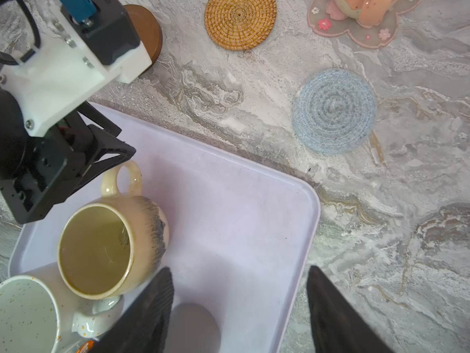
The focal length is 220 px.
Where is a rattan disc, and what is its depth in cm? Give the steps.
Position in the image: (240, 14)
Edges: (204, 14), (276, 14)
Size in the image = 276 − 204 = 72 px
Real size ≈ 10.8 cm
Depth = focal length × real size ÷ size in the image = 220 × 10.8 ÷ 72 = 33.0 cm
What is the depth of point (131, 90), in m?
0.333
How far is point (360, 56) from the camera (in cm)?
29.5
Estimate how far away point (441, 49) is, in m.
0.282
